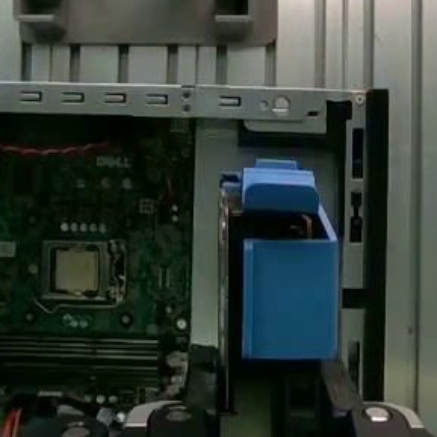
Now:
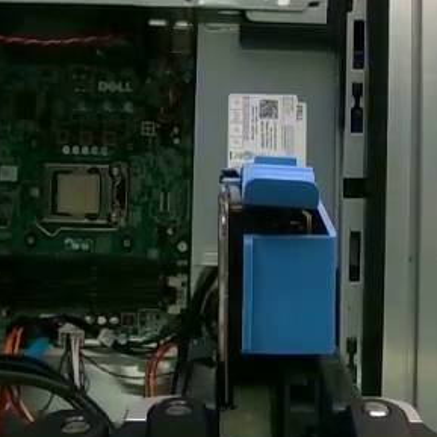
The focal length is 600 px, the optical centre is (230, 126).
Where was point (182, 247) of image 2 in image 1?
[181, 324]
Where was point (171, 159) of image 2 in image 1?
[170, 235]
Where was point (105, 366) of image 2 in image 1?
out of view
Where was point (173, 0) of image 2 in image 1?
[170, 111]
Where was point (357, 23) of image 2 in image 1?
[356, 131]
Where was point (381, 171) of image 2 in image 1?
[380, 282]
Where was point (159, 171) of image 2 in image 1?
[158, 247]
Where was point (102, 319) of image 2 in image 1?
[100, 398]
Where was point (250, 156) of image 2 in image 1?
hidden
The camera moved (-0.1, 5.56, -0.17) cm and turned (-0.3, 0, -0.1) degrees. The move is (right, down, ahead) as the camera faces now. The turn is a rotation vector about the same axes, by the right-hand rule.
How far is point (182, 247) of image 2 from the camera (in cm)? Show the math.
Same point in image 1: (181, 324)
Lens distortion: small
With the camera's turn undone = (181, 324) rotated by (0.3, 0, 0.1) degrees = (181, 320)
Disparity in y = 320 - 247 = 73 px
Pixels from centre = 320 - 126 = 194 px
Depth = (focal length * move down - pixels from centre * move ahead) / disparity = (600 * 5.56 - 194 * (-0.17)) / 73 = (3336 - (-32.98)) / 73 = 3368.98 / 73 = 46.2 cm
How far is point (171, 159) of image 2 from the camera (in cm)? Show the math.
Same point in image 1: (170, 235)
Lens distortion: small
With the camera's turn undone = (170, 235) rotated by (0.3, 0, 0.1) degrees = (170, 232)
Disparity in y = 232 - 159 = 73 px
Pixels from centre = 232 - 126 = 106 px
Depth = (focal length * move down - pixels from centre * move ahead) / disparity = (600 * 5.56 - 106 * (-0.17)) / 73 = (3336 - (-18.02)) / 73 = 3354.02 / 73 = 45.9 cm
